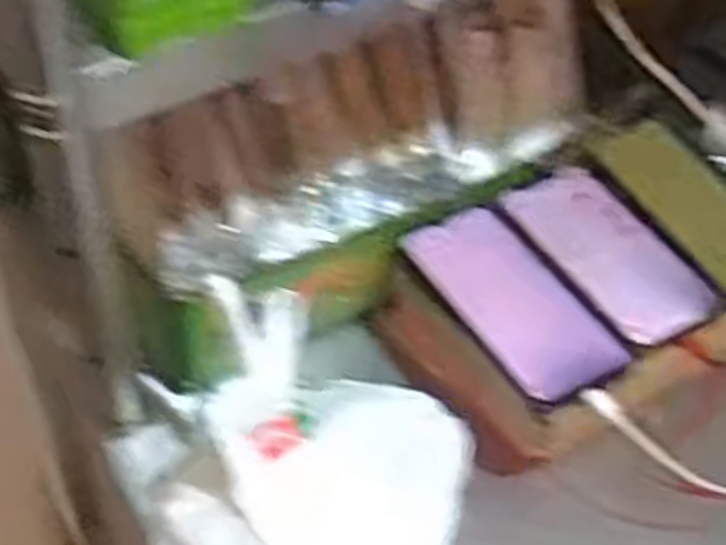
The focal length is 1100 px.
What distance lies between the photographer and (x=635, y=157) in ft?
2.739

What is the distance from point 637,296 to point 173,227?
0.981 feet

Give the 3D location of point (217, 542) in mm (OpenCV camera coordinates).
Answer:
(-83, 155, 614)

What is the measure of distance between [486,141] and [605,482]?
10.61 inches

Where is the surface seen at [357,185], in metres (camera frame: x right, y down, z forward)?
(-0.005, -0.063, 0.818)

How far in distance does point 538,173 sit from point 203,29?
1.019 feet

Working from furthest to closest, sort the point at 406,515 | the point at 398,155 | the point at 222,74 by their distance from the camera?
the point at 398,155 > the point at 406,515 > the point at 222,74

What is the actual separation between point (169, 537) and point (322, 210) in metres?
0.278

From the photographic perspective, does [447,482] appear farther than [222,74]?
Yes

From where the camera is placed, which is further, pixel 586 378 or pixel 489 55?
pixel 489 55

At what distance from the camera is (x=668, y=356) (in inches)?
27.25

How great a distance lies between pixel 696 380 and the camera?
701 mm

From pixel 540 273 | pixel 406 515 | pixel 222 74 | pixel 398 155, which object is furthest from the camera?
pixel 398 155

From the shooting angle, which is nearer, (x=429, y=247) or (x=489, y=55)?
(x=429, y=247)

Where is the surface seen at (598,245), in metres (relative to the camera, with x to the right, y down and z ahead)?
(0.150, -0.016, 0.726)

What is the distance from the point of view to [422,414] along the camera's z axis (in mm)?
687

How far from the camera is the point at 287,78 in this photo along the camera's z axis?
0.798m

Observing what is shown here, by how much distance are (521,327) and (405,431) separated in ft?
0.320

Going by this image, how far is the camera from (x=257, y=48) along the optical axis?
0.564 meters

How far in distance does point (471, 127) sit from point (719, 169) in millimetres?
179

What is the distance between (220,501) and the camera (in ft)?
2.044

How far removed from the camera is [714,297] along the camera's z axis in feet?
2.327

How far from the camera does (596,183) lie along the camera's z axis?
76.7 centimetres
